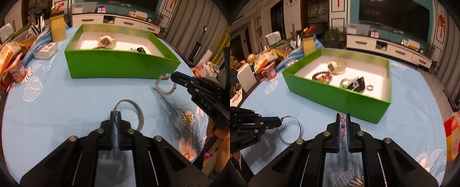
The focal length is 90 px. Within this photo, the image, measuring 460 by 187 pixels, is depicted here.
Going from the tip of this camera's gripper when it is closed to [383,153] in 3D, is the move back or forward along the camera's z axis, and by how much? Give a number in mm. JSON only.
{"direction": "back", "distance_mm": 76}

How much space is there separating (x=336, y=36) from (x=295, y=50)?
1.687 m

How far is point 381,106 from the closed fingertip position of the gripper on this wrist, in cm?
6.5

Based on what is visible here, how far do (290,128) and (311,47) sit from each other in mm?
399

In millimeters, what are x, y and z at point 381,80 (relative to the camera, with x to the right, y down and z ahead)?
(132, -44, 291)

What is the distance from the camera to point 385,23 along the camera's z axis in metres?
1.273

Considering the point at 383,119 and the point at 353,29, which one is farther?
the point at 353,29

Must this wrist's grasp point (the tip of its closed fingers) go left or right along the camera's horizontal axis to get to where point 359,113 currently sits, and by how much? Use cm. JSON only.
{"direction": "right", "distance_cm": 3.1}

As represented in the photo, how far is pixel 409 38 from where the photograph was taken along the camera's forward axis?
128.8 cm

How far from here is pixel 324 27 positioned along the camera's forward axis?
9.613ft

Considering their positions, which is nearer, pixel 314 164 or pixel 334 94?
pixel 314 164

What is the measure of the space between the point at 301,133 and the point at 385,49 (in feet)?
6.303

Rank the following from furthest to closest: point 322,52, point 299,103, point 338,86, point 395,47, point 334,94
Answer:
point 395,47, point 322,52, point 338,86, point 299,103, point 334,94

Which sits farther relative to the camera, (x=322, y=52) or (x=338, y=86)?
(x=322, y=52)

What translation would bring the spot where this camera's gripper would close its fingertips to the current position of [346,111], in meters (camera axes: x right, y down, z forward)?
(0.005, 0.001, 0.060)

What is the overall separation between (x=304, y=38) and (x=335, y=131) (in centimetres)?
45.6

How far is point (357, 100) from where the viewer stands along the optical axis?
15.2 centimetres

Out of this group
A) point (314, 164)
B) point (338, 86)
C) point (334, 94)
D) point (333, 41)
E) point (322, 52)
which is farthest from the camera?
point (333, 41)

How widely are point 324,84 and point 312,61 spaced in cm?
21.3

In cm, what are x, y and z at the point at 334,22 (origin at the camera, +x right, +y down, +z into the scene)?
(-21.0, -167.5, 160.0)

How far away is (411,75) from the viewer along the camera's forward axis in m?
0.341

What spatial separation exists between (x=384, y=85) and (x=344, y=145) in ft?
0.658

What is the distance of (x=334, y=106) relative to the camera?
195mm

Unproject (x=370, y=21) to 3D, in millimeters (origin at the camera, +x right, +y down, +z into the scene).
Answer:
(567, -1535, 1351)

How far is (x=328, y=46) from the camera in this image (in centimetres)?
162.8

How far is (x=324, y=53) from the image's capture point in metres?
0.344

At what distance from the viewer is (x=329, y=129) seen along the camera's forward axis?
87 millimetres
